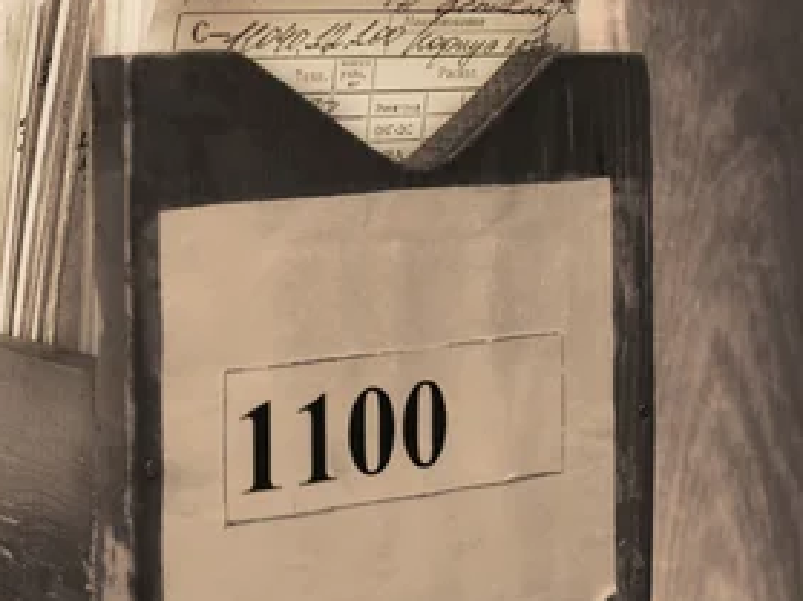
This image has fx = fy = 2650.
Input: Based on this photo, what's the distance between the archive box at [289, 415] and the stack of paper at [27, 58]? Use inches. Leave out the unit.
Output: 6
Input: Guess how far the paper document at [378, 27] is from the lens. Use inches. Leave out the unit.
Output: 33
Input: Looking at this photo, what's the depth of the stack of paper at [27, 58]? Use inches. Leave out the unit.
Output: 35
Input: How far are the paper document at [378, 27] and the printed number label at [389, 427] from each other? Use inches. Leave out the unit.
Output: 5
